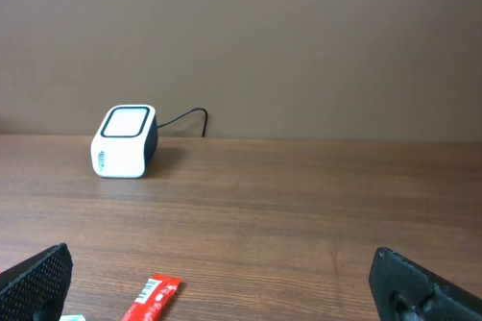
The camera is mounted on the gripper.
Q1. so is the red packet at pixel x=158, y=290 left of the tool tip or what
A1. Yes.

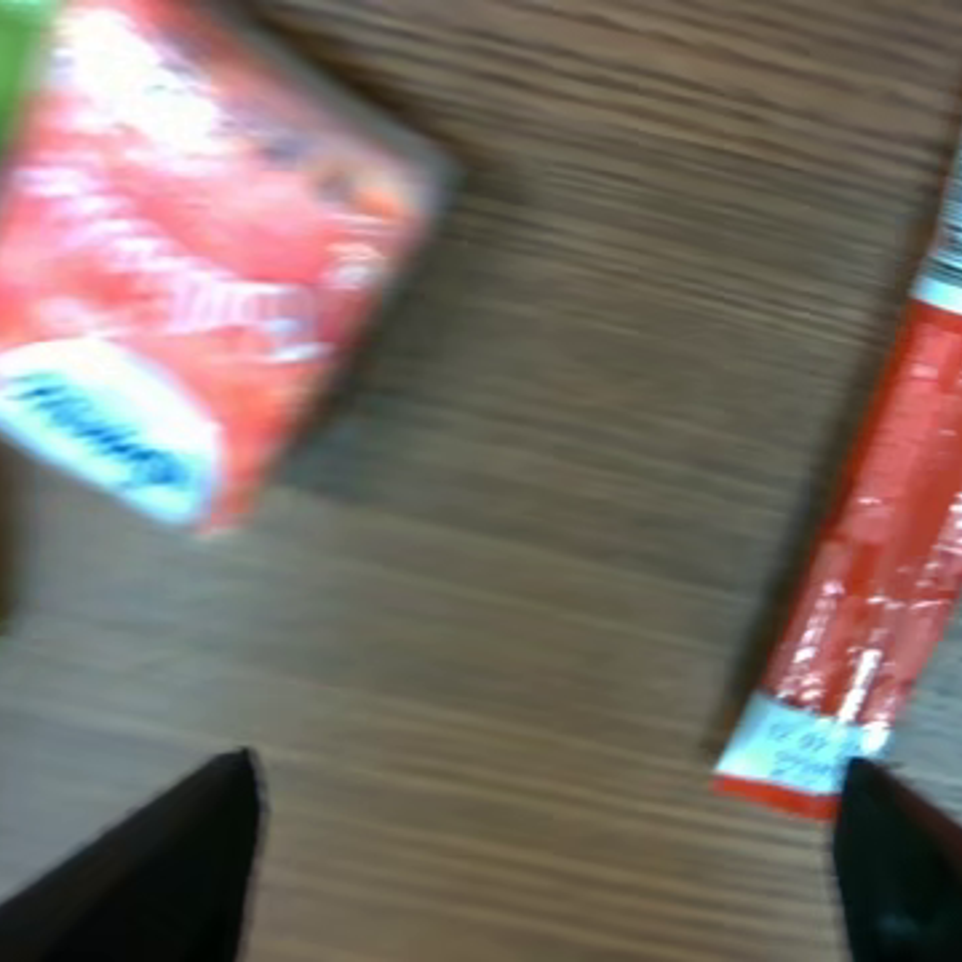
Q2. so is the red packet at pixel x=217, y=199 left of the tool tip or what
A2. Yes.

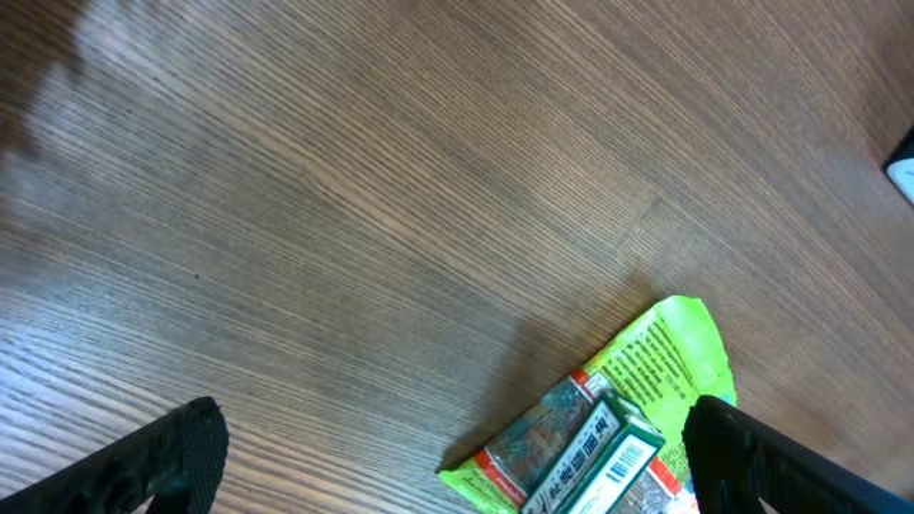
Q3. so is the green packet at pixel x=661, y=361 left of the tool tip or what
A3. No.

